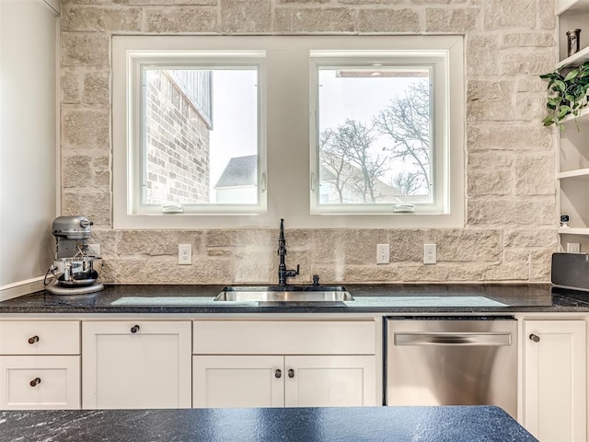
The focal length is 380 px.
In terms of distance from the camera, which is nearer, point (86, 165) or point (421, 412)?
point (421, 412)

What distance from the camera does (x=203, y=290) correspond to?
214 centimetres

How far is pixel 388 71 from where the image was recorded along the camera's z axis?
245 cm

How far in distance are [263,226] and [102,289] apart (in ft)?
3.21

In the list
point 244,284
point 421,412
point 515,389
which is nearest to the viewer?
point 421,412

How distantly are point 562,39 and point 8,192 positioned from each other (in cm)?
327

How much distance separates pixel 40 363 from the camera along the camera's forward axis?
5.69ft

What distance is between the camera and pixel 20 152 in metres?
2.04

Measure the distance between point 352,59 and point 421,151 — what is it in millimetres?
728

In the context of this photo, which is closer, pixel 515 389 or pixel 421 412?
pixel 421 412

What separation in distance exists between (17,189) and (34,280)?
0.51 metres

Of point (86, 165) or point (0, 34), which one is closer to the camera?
point (0, 34)

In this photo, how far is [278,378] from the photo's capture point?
1728 mm

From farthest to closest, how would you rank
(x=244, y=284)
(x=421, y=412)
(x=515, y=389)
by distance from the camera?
(x=244, y=284) → (x=515, y=389) → (x=421, y=412)

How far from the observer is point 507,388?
1722mm

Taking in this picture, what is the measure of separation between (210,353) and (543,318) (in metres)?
1.52

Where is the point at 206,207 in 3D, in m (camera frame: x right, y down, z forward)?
(-0.56, -0.09, 2.45)

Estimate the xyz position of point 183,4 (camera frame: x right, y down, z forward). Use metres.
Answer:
(-0.67, -1.31, 2.31)

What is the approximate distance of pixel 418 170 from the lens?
2453 millimetres

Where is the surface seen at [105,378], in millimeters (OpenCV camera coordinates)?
(-861, 719, 1738)

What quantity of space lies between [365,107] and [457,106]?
56 cm

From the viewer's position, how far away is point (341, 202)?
245cm

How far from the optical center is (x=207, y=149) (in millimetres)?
2453
